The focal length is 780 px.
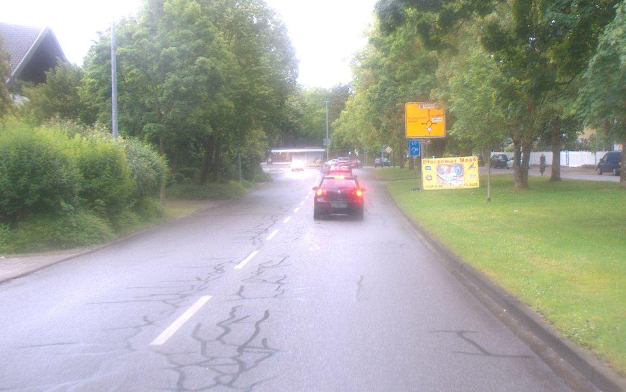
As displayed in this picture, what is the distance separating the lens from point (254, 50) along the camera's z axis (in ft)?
134

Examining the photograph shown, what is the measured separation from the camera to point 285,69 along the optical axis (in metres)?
40.8

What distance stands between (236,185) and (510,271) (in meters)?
41.9

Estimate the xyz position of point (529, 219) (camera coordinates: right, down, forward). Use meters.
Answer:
(5.95, 0.61, 21.09)

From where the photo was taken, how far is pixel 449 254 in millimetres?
14999

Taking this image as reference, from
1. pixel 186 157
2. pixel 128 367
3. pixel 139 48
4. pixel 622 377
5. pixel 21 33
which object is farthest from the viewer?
pixel 186 157

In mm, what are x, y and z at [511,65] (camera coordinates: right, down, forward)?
(5901, -3690, 22817)

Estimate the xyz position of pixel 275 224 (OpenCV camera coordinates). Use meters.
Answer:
(-1.12, 0.80, 23.28)

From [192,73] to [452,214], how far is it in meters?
13.0

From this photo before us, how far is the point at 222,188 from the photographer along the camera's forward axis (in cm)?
4562

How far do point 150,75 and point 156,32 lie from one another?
151 inches

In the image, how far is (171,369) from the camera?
6295 mm

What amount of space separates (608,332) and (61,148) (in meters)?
15.4

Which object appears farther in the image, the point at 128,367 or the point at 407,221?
the point at 407,221

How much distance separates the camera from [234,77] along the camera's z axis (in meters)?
39.4

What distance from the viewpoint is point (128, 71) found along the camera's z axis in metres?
32.5

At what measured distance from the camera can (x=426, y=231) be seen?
20.6 metres

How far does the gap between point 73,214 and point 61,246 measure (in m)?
0.92

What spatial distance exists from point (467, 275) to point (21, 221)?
36.4 ft

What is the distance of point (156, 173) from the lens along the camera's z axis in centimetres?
2744

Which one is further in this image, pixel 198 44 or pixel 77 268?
pixel 198 44

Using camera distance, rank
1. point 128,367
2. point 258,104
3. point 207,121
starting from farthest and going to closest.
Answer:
point 258,104, point 207,121, point 128,367

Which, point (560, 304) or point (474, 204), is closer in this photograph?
point (560, 304)
